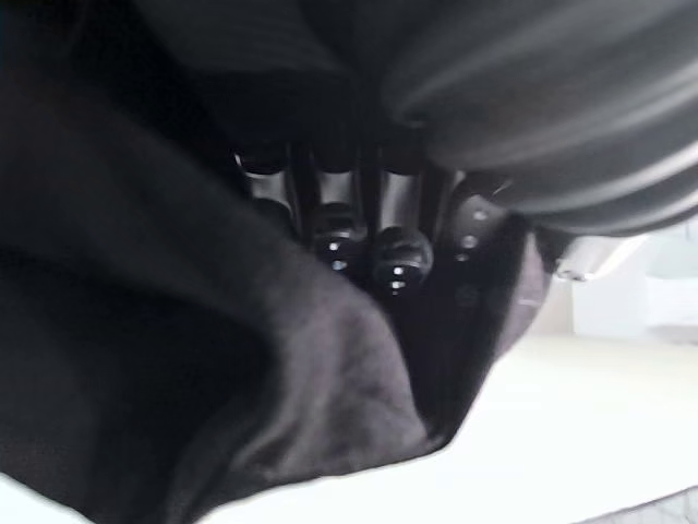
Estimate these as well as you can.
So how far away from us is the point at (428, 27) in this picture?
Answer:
Approx. 49 mm.
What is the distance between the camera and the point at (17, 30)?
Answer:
Approx. 69 mm.
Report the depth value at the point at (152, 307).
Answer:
Approx. 77 mm.
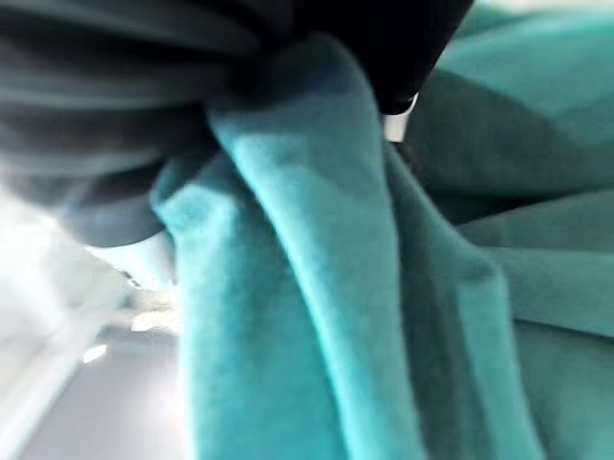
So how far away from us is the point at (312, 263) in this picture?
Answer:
Approx. 60 mm.
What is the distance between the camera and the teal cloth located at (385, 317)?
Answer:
Approx. 62 mm.
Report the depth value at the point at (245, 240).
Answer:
Approx. 67 mm.
